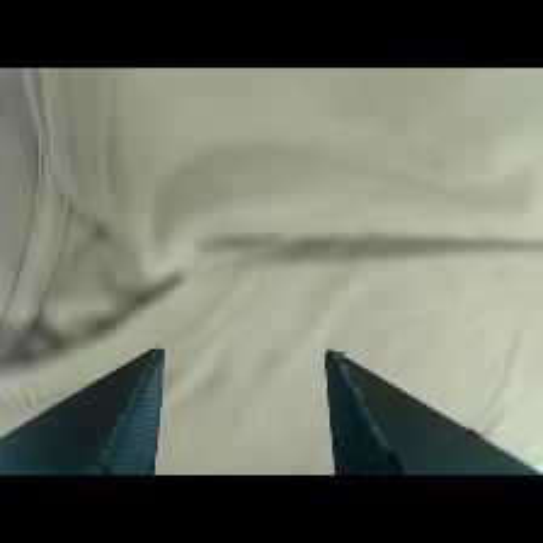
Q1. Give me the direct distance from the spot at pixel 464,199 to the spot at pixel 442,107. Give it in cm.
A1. around 5.9 centimeters

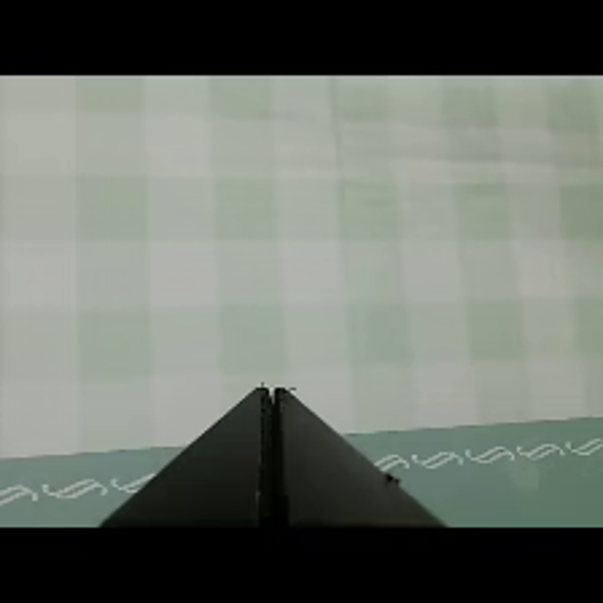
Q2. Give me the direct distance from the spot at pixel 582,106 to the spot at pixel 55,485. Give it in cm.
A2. around 42.5 centimeters

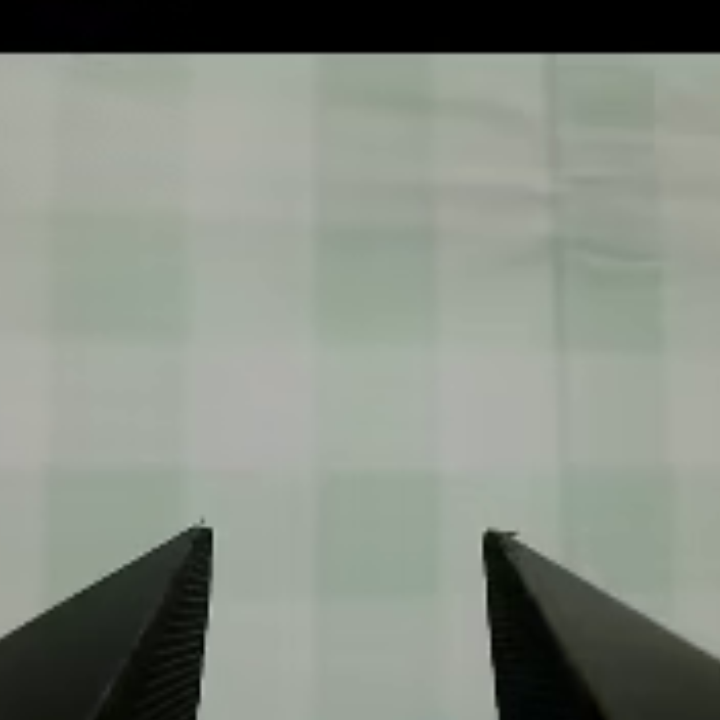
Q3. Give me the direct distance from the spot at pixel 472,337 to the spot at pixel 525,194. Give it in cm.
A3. around 5.2 centimeters

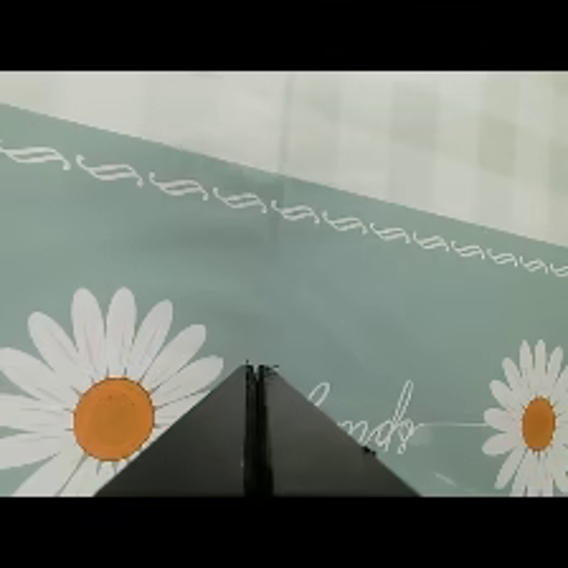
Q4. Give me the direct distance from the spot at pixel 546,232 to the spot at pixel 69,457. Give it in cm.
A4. around 36.5 centimeters

